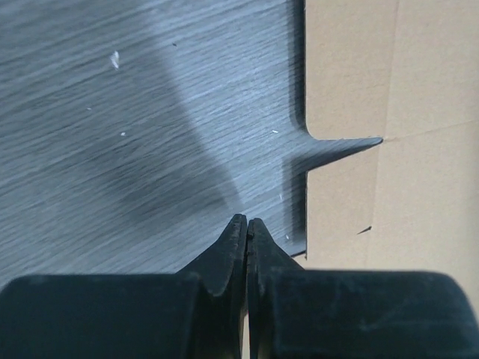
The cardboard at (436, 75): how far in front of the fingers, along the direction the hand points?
Along the gripper's pointing direction, the cardboard at (436, 75) lies ahead of the fingertips by 8.3cm.
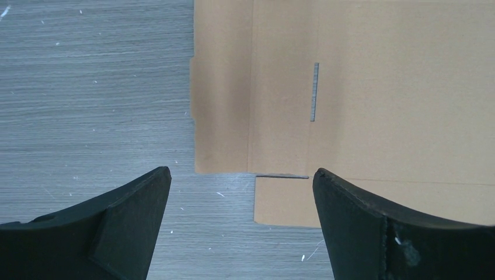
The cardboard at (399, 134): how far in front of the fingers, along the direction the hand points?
Along the gripper's pointing direction, the cardboard at (399, 134) lies ahead of the fingertips by 9.4cm.
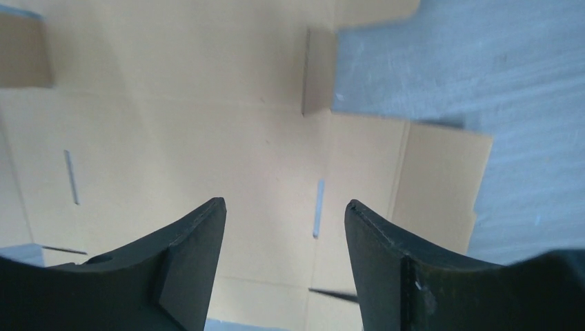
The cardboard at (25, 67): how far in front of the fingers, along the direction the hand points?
Along the gripper's pointing direction, the cardboard at (25, 67) lies ahead of the fingertips by 16.0cm.
